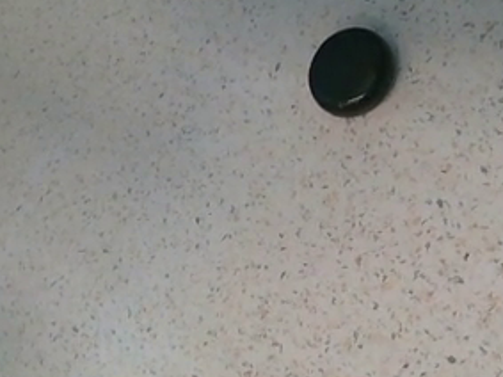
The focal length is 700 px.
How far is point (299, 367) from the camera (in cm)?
36.7
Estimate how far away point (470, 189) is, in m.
0.336
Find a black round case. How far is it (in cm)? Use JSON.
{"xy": [352, 73], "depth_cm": 36.8}
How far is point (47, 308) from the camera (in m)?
0.492
